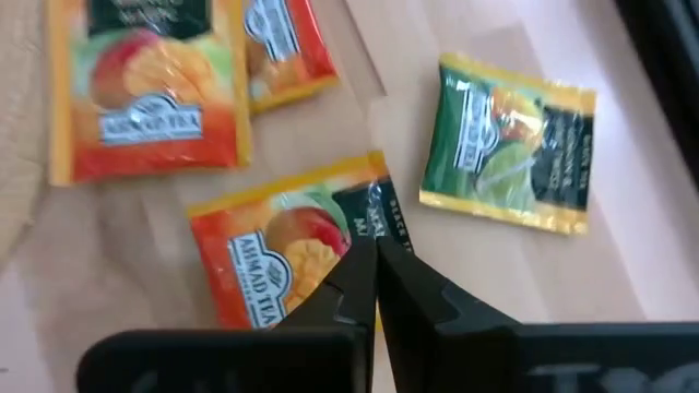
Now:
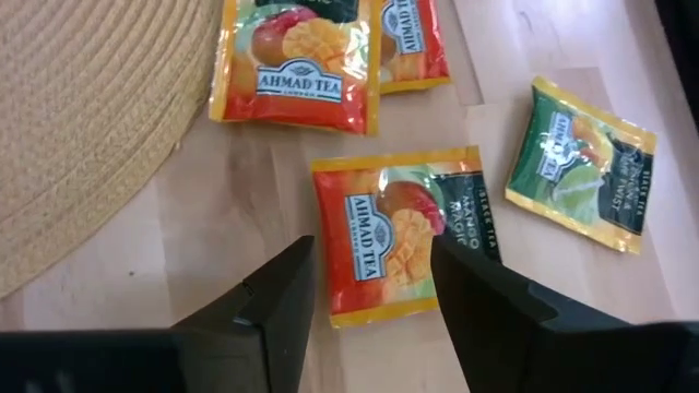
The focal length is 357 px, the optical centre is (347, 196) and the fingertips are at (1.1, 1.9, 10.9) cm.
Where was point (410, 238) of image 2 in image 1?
[311, 270]
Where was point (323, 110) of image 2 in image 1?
[183, 150]
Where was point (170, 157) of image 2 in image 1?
[29, 233]
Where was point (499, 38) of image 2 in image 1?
[396, 14]
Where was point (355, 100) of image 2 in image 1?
[221, 130]
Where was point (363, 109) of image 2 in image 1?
[232, 138]
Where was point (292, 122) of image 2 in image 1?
[149, 171]
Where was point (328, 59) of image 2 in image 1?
[181, 88]
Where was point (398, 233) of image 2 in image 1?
[295, 268]
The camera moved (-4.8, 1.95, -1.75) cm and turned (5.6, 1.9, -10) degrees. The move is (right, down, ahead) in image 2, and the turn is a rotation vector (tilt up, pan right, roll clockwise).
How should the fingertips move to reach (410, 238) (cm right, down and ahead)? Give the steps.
Match in image 1: (311, 270)
Lens distortion: small
With the camera's turn undone = (311, 270) rotated by (-5.6, -1.9, 10) degrees = (282, 299)
Disparity in x = 282 - 410 = -128 px
Pixels from centre = 282 - 347 = -65 px
Depth = (focal length * move right - pixels from centre * move ahead) / disparity = (357 * (-4.8) - (-65) * (-1.75)) / (-128) = (-1713.6 - 113.75) / (-128) = -1827.35 / (-128) = 14.3 cm
Right of the camera = (x - centre x) * depth / focal length = (410 - 347) * 14.3 / 357 = 2.5 cm
Down from the camera = (y - centre y) * depth / focal length = (238 - 196) * 14.3 / 357 = 1.7 cm
From the fingertips = (right, down, depth) - fingertips = (2.5, 1.7, 14.3) - (1.1, 1.9, 10.9) = (1.4, -0.2, 3.4) cm
Would the fingertips close on that exact spot? no
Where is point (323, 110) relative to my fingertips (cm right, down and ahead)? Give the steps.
Match in image 1: (183, 150)
Lens distortion: small
With the camera's turn undone = (183, 150) rotated by (-5.6, -1.9, 10) degrees = (178, 156)
Disparity in x = 178 - 323 = -145 px
Pixels from centre = 178 - 347 = -169 px
Depth = (focal length * move right - pixels from centre * move ahead) / disparity = (357 * (-4.8) - (-169) * (-1.75)) / (-145) = (-1713.6 - 295.75) / (-145) = -2009.35 / (-145) = 13.9 cm
Right of the camera = (x - centre x) * depth / focal length = (323 - 347) * 13.9 / 357 = -0.9 cm
Down from the camera = (y - centre y) * depth / focal length = (110 - 196) * 13.9 / 357 = -3.3 cm
From the fingertips = (right, down, depth) - fingertips = (-0.9, -3.3, 13.9) - (1.1, 1.9, 10.9) = (-2.0, -5.2, 3.0) cm
Would the fingertips close on that exact spot? no
